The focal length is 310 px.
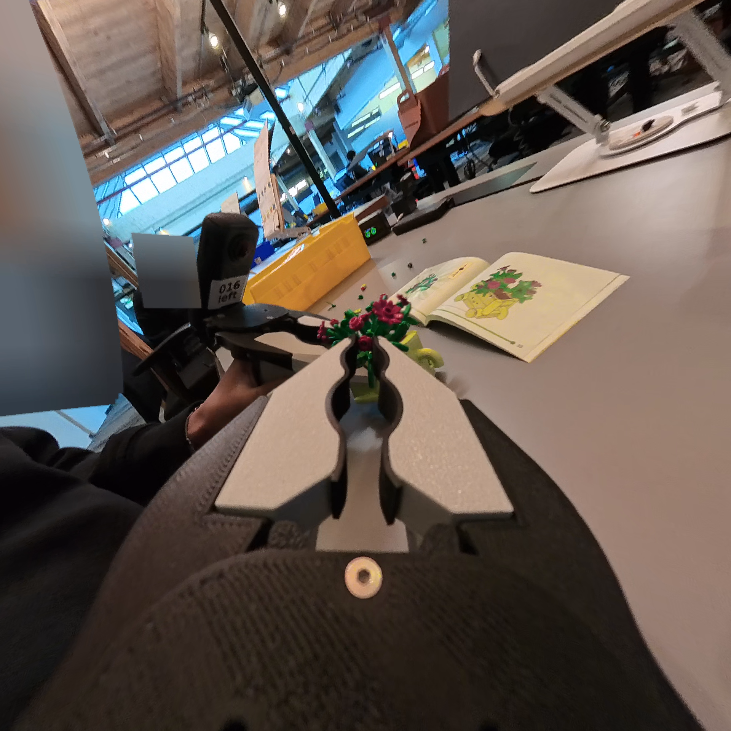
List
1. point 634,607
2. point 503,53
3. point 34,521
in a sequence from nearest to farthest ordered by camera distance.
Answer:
1. point 634,607
2. point 34,521
3. point 503,53

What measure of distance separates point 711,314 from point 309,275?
587 mm

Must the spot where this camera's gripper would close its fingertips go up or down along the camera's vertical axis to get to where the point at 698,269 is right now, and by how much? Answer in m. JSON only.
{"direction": "up", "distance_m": 0.047}

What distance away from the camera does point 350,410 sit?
0.936 ft

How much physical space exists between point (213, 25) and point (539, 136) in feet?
17.143

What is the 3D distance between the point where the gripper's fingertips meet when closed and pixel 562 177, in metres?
0.475

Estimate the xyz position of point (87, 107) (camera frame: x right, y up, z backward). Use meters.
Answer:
(-3.517, 3.262, -3.884)

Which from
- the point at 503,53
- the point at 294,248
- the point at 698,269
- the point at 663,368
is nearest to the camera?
the point at 663,368

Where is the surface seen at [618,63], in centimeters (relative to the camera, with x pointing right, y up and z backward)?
(118.8, 142.2, -144.2)

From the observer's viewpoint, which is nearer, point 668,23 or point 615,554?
point 615,554

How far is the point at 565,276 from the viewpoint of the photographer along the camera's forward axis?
0.251m

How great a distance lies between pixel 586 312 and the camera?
22.0cm

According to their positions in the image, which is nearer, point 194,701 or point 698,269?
point 194,701

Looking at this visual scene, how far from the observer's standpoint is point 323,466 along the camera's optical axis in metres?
0.073

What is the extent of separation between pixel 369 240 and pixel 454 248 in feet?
1.351

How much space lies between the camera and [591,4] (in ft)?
1.000

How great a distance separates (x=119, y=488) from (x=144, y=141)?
6.872 metres

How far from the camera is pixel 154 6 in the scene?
3.438 metres

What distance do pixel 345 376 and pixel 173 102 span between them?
6.816 m

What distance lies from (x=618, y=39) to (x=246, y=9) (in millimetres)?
6280

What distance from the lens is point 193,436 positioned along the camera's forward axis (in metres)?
0.287

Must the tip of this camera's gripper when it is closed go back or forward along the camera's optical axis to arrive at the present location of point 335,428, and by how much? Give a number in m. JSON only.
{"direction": "back", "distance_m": 0.068}

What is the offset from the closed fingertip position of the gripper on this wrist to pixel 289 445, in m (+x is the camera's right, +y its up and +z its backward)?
(-0.019, -0.035, 0.075)

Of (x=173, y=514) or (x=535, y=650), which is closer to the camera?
(x=535, y=650)

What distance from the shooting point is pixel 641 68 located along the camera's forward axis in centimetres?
139.7

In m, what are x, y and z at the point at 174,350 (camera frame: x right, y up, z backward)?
(-0.933, 0.074, -1.502)

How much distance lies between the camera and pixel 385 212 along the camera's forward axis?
1180mm
